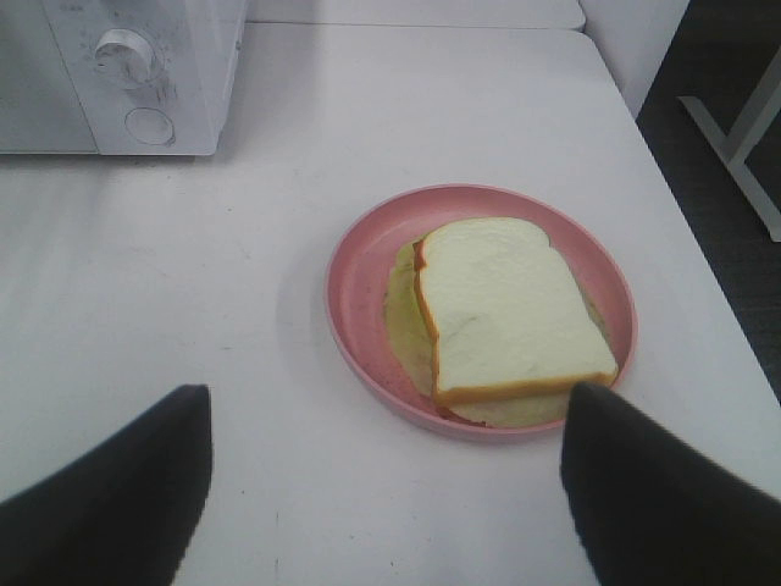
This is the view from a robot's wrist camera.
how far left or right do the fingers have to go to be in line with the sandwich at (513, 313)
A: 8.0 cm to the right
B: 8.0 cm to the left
A

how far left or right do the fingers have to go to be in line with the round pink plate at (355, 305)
1.9 cm to the left.

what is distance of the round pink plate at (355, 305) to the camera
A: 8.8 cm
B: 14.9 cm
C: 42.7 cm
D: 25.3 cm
C

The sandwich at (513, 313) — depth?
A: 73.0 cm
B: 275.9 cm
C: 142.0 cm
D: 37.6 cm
D

